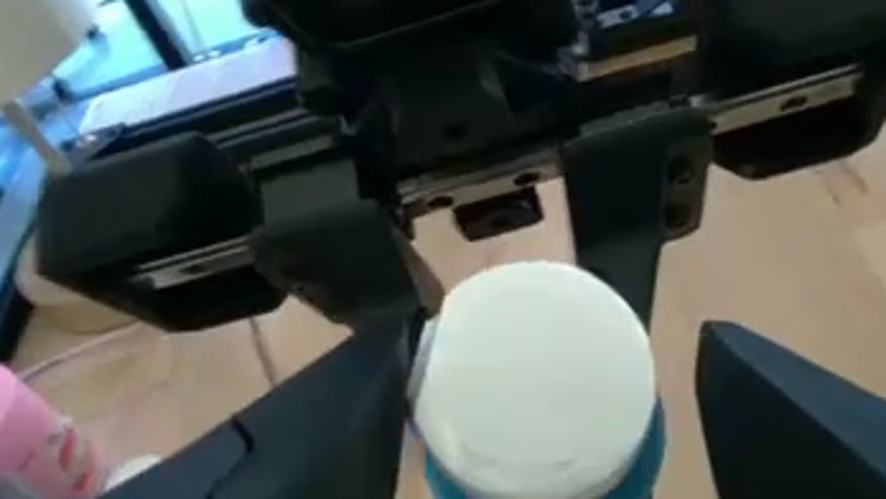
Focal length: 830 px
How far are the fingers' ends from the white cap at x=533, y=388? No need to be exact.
Approx. 0.02 m
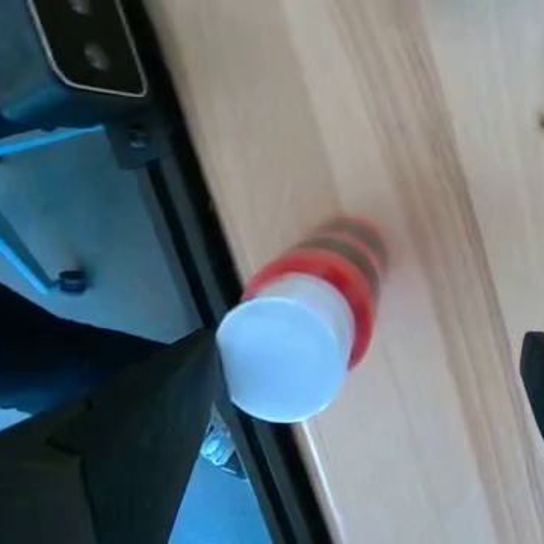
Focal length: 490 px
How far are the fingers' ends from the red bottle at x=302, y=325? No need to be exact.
Approx. 0.02 m
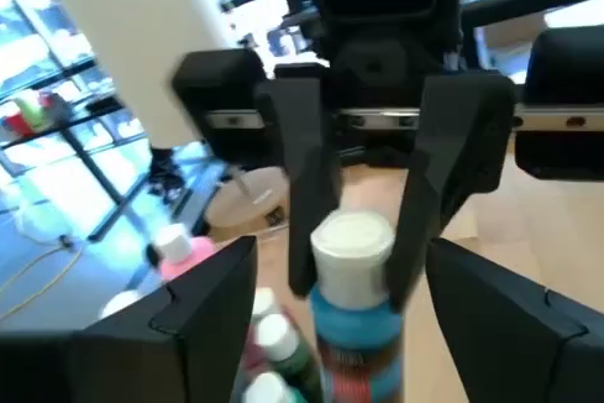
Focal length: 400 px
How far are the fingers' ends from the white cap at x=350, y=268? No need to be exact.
Approx. 0.01 m
